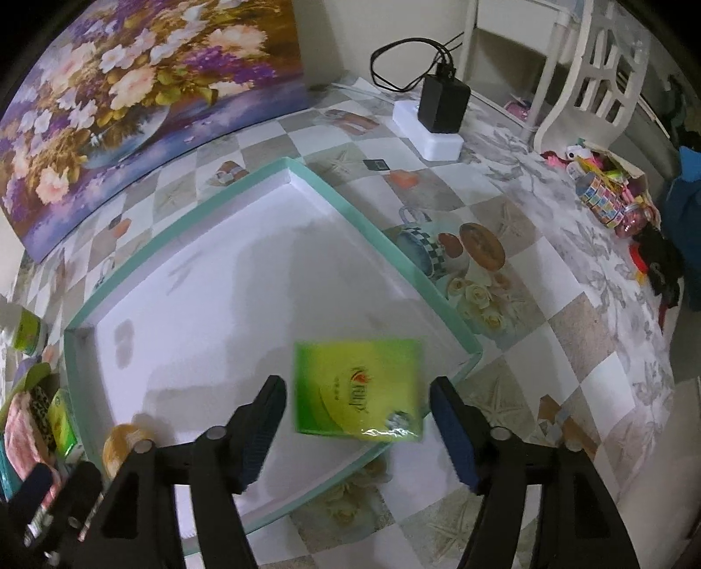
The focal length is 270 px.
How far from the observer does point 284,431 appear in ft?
0.506

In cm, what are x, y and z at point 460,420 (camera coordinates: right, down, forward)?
(3.6, 3.8, 8.1)

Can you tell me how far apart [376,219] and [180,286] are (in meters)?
0.179

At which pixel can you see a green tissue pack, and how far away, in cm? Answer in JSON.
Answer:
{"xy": [359, 391], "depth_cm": 13.4}

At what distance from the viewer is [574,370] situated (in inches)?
6.76

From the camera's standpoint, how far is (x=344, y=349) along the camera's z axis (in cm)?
14.8

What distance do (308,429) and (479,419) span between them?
0.277 feet

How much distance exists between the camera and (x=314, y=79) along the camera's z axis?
35.2 centimetres

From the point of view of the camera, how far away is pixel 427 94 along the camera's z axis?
8.47 inches

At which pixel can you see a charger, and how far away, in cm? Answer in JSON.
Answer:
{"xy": [440, 109], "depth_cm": 21.5}

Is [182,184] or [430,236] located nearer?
[430,236]

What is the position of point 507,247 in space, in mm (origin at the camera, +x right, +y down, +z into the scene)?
(143, -57, 219)

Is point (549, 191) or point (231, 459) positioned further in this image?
point (549, 191)

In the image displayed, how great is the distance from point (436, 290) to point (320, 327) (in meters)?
0.080

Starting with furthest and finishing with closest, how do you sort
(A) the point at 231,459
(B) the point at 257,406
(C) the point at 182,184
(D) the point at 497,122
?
(D) the point at 497,122 > (C) the point at 182,184 > (B) the point at 257,406 > (A) the point at 231,459

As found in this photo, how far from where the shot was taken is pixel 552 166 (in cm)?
29.2

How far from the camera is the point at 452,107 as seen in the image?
21.3cm

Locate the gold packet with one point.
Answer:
(125,442)

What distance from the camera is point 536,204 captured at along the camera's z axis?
24.7 centimetres

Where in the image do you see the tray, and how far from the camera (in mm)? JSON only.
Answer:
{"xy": [218, 285], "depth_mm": 194}

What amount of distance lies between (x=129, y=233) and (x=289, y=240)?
0.217m

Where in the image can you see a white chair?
(600, 74)
